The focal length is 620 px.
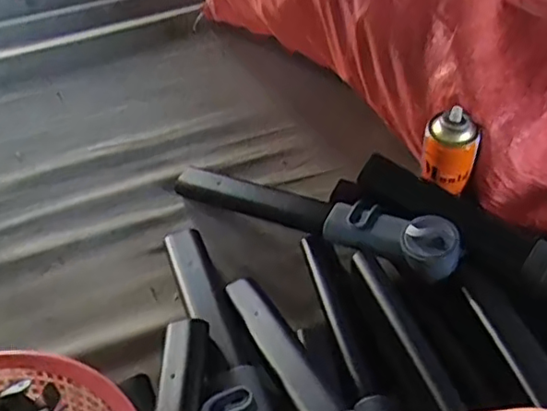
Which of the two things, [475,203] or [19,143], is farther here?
[19,143]

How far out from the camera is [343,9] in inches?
32.96

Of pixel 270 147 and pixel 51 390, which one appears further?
pixel 270 147

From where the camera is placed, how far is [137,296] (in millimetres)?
784

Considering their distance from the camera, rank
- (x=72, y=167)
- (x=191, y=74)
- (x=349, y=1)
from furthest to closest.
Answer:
(x=191, y=74)
(x=72, y=167)
(x=349, y=1)

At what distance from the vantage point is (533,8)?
79.8 centimetres

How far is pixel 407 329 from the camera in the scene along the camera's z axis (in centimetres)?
65.4

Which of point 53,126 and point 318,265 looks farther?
point 53,126

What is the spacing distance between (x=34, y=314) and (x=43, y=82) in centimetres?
46.2

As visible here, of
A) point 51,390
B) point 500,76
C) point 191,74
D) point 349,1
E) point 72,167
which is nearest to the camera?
point 51,390

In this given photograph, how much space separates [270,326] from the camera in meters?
0.69

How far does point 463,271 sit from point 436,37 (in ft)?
0.96

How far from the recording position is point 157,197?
2.948 ft

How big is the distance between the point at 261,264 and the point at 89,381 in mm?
268

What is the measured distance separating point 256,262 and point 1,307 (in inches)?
12.28

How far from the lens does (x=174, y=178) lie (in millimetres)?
915

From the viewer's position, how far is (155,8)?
1.20 meters

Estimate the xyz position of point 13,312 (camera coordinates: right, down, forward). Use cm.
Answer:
(-31.1, 12.9, 77.2)

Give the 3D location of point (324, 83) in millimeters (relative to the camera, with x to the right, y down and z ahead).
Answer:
(85, -202, 1030)

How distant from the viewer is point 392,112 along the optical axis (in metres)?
0.86

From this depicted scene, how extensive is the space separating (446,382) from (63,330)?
0.45 metres

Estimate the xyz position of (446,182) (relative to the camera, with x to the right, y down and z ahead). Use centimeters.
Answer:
(22.0, -2.9, 77.2)

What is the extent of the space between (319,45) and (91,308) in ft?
1.64
